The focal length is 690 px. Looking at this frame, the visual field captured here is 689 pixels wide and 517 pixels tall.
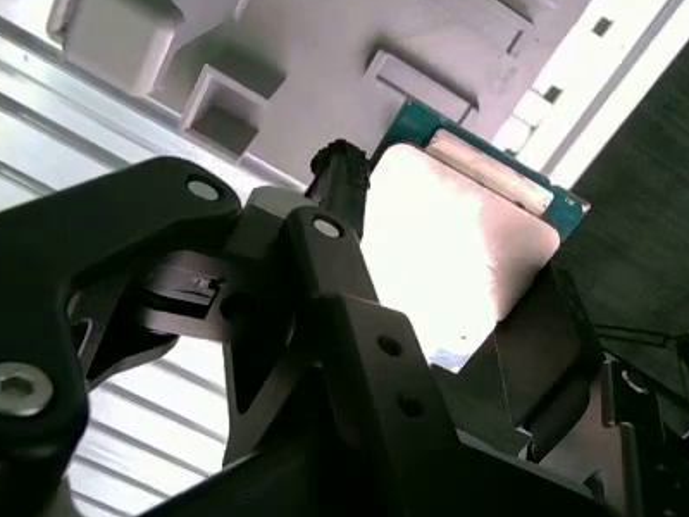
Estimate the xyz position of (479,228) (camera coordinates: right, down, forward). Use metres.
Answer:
(0.029, -0.006, 0.145)

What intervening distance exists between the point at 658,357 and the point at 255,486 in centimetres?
140.0

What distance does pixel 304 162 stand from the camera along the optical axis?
37.6 centimetres

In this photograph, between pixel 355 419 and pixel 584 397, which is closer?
pixel 355 419

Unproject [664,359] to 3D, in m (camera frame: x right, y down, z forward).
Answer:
(0.637, 0.201, 1.308)

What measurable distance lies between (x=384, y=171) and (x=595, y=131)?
0.249 metres

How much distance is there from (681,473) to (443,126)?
0.079 meters

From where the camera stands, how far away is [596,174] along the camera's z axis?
1205mm

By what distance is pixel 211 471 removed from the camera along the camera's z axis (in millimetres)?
509

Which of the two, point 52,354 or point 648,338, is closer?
point 52,354

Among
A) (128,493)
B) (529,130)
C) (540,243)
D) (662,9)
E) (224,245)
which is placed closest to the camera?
(224,245)

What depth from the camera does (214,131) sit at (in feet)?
1.125

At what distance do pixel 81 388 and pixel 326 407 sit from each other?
0.030 m

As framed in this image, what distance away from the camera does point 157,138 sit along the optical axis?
15.27 inches

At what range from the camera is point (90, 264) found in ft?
0.280

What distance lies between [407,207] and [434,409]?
7.0 centimetres

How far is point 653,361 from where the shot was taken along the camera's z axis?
131.2 cm

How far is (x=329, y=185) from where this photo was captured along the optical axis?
0.134 metres

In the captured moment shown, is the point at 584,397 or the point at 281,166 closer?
the point at 584,397

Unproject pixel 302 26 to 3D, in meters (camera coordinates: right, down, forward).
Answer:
(-0.020, -0.114, 0.341)

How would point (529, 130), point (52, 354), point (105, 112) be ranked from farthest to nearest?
point (105, 112) → point (529, 130) → point (52, 354)

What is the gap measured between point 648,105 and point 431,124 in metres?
1.144

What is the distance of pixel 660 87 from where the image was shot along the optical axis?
3.680 feet
